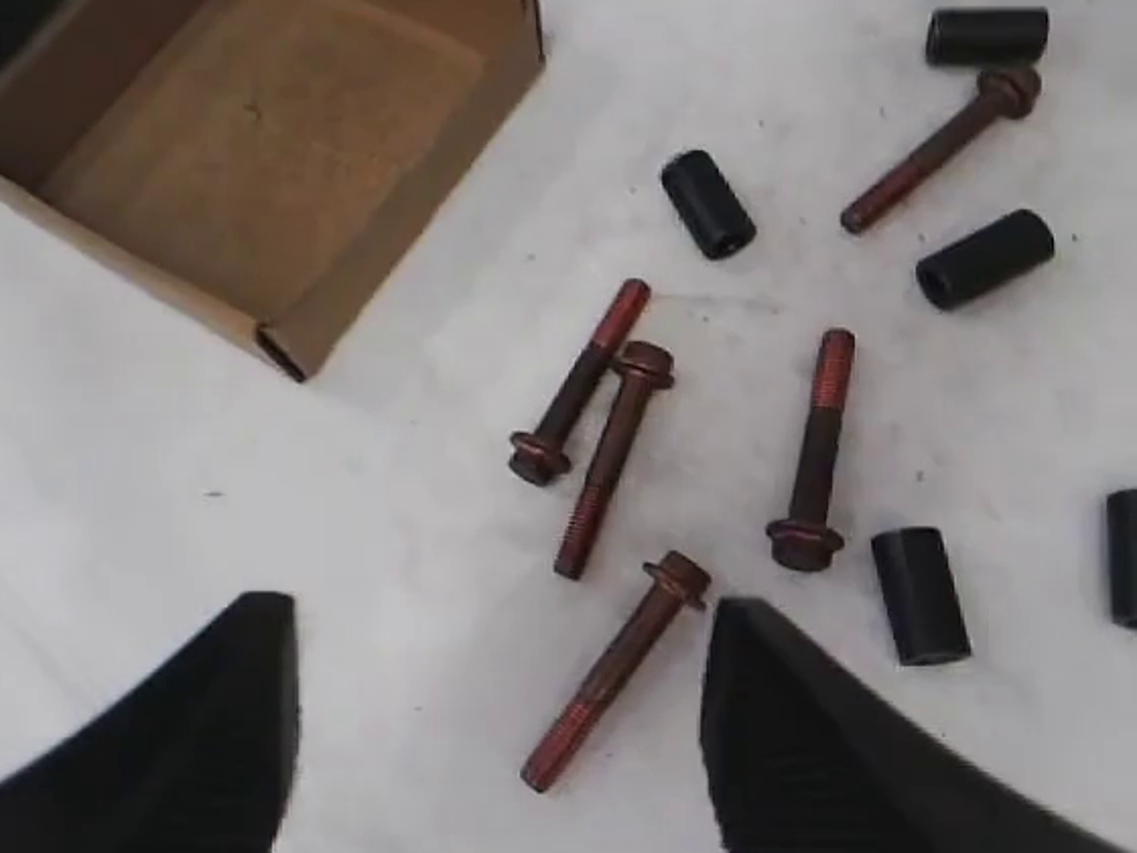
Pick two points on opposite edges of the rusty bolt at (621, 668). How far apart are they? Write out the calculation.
Actual span ≈ 7.2 cm
Edges: (549, 789), (689, 558)
Apparent span = √((689 - 549)² + (789 - 558)²) = 270 px
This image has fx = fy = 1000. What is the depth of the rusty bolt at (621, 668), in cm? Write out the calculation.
Distance = focal length × actual span / apparent span = 1000 × 7.2 / 270 = 26.7 cm
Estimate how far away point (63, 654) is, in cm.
31.2
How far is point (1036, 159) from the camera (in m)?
0.31
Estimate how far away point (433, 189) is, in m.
0.34
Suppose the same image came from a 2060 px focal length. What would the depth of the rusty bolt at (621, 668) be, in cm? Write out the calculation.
Distance = focal length × actual span / apparent span = 2060 × 7.2 / 270 = 54.9 cm
